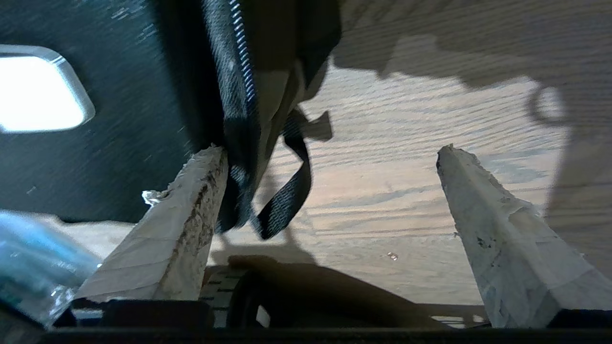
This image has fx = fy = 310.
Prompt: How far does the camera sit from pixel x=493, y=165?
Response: 0.281 metres

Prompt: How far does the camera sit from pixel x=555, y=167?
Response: 0.268 metres

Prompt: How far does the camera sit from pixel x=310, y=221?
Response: 0.396 metres

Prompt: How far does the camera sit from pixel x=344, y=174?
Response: 0.327 metres

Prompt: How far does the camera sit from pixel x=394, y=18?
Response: 0.210 metres

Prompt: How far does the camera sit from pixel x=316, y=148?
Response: 0.307 metres

